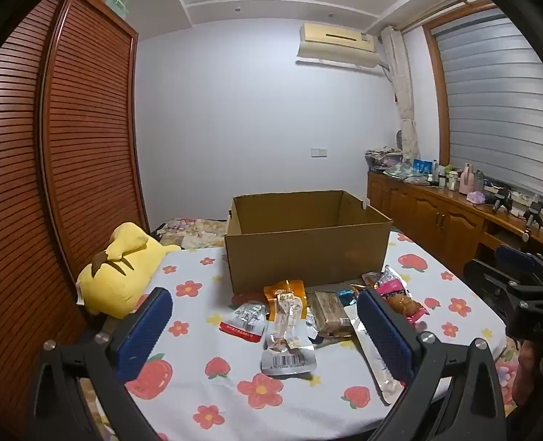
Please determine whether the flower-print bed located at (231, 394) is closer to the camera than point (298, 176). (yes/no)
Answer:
yes
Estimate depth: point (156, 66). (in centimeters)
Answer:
Looks like 167 cm.
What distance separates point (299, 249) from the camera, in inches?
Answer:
14 in.
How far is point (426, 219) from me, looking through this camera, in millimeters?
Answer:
Its depth is about 1410 mm.
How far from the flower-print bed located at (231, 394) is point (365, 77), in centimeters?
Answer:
Estimated: 272 cm.
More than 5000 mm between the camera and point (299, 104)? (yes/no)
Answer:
no
